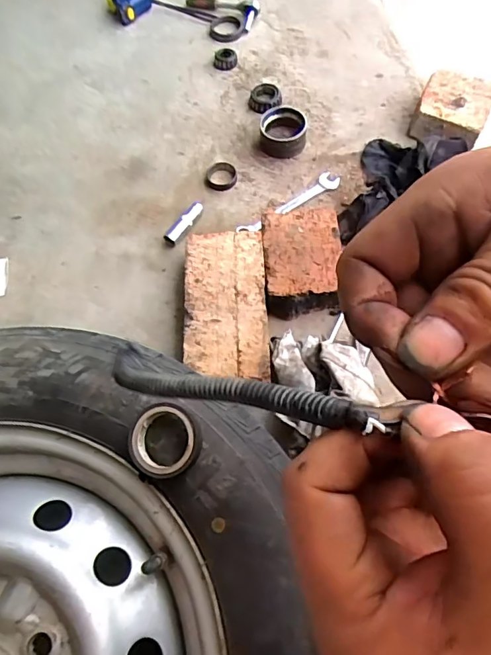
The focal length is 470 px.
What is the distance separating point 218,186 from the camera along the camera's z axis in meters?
0.76

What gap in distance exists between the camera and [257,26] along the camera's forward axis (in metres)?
0.89

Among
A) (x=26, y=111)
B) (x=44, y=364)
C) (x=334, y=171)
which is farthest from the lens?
(x=26, y=111)

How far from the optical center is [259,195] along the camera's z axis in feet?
2.47

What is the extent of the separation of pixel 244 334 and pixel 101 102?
569 mm

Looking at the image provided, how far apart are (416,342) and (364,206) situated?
0.57 m

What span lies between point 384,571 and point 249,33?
3.251 feet

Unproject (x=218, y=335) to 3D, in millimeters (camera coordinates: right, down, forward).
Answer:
(-34, 11, 598)

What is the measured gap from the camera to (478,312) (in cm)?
14.2

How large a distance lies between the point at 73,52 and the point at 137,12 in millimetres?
167

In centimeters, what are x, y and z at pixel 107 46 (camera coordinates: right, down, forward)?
(-27.0, -54.9, 91.3)

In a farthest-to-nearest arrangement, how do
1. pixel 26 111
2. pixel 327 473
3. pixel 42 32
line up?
1. pixel 42 32
2. pixel 26 111
3. pixel 327 473

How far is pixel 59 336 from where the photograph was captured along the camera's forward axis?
0.45 m

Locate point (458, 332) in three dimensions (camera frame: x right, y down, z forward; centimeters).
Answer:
(6.6, 0.2, 14.4)

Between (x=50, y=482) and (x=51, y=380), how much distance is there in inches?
3.96

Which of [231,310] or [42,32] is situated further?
[42,32]

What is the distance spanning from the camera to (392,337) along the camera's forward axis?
0.499 ft

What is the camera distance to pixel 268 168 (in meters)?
0.77

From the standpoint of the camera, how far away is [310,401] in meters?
0.15

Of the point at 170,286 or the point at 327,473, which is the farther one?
the point at 170,286

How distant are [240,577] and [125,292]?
446mm

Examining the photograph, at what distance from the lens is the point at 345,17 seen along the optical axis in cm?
92.7

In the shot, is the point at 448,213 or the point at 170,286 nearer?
the point at 448,213
